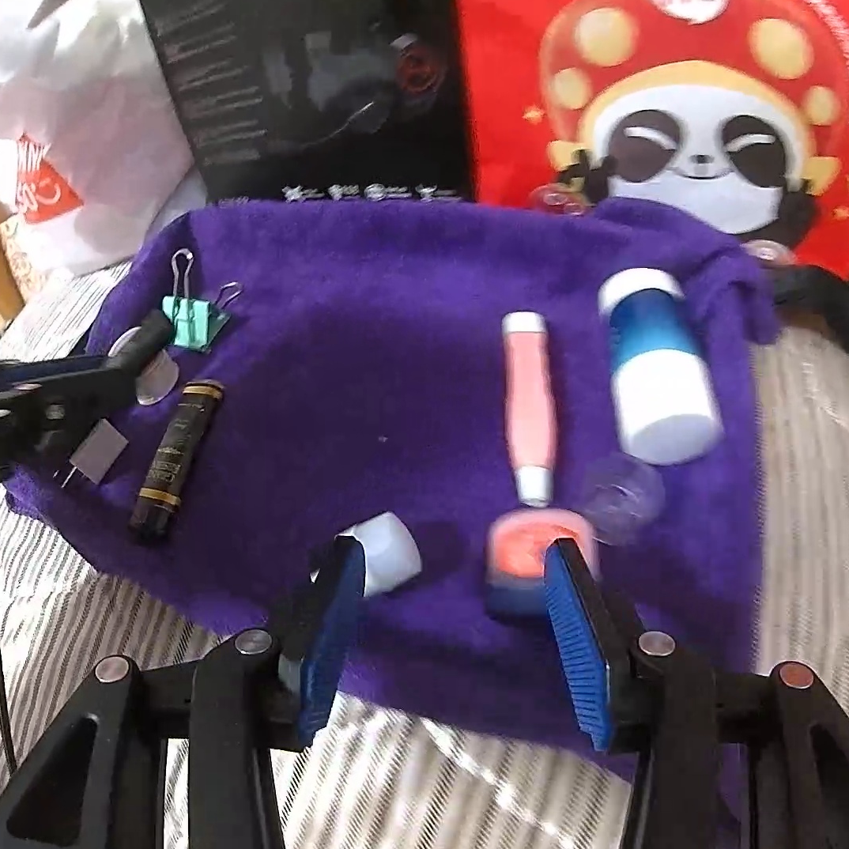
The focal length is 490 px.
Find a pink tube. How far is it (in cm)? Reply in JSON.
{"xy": [530, 404], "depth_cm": 18.0}
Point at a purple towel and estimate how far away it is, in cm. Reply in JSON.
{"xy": [359, 368], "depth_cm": 21.5}
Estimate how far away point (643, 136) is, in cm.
18.4
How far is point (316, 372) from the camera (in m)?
0.216
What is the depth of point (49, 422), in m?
0.126
